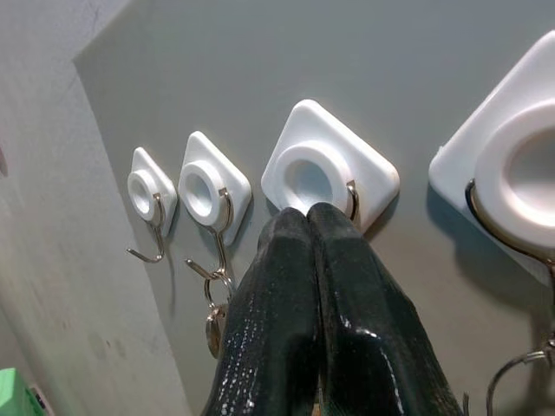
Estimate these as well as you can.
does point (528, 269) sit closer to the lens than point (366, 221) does yes
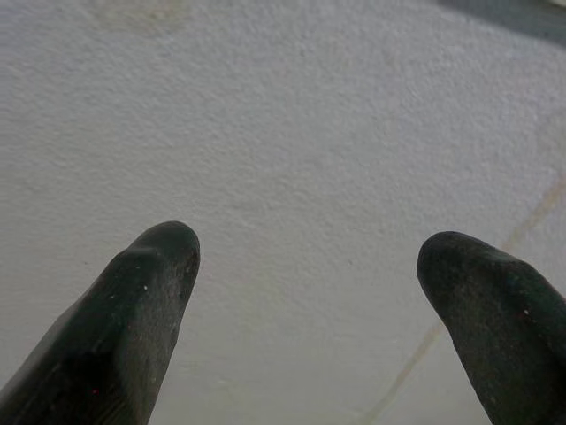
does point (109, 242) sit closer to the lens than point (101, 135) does no
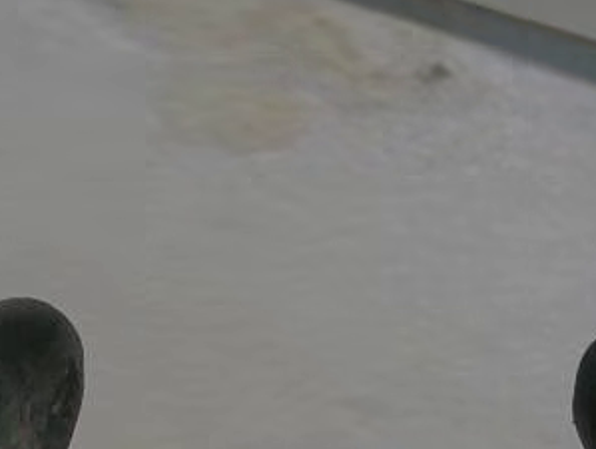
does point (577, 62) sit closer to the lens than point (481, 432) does yes
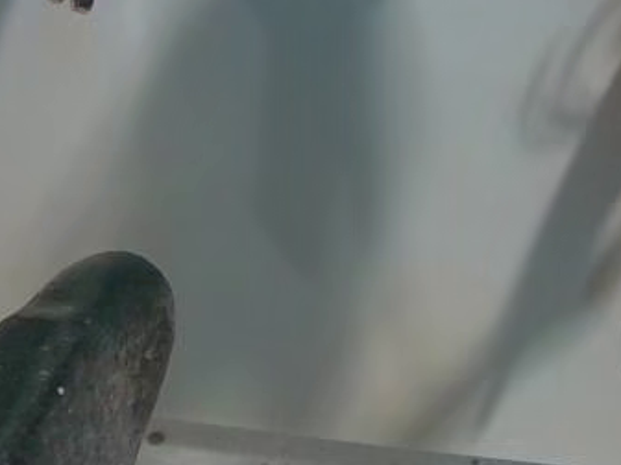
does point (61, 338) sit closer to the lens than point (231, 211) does yes
